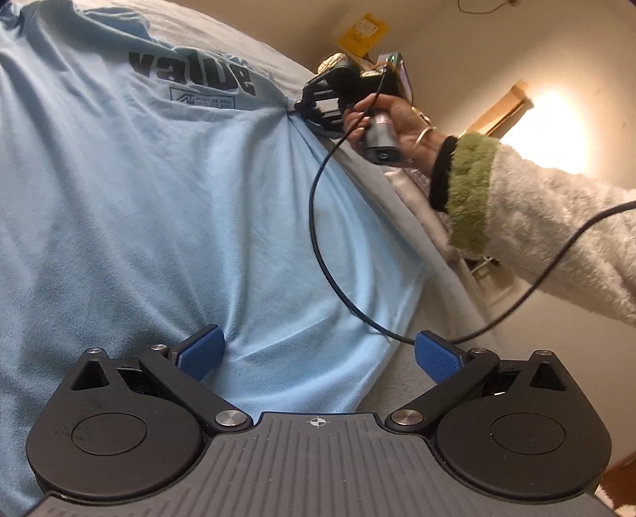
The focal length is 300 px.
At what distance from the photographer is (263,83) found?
335 millimetres

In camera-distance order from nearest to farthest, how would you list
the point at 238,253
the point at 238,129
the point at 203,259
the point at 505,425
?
the point at 505,425 → the point at 203,259 → the point at 238,253 → the point at 238,129

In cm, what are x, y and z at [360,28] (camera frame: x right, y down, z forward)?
(20.9, -124.7, 120.7)

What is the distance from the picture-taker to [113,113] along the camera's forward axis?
14.7 cm

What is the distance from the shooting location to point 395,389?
0.651ft

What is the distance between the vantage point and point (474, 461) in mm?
44

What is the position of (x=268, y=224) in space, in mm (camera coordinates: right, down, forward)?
(-36, -27, 205)

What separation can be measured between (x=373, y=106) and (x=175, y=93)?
0.713ft

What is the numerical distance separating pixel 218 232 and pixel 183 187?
3.8 cm

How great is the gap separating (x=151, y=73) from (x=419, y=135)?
0.936 feet

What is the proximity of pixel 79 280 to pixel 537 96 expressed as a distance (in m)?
1.943

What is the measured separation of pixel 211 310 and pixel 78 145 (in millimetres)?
123

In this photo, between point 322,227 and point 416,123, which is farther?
point 416,123

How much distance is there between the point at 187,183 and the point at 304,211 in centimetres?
10.8

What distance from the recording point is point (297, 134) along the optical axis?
0.359m

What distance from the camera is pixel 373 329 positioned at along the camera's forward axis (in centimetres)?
22.2

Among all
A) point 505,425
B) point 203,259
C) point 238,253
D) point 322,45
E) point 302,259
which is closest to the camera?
point 505,425

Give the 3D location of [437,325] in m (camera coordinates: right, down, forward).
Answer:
(0.136, 0.073, 0.323)

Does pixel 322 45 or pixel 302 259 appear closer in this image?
pixel 302 259

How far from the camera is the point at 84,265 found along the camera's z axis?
0.095m

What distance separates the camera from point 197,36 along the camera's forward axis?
0.370 m

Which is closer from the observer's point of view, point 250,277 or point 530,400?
point 530,400

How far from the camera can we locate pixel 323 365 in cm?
16.4
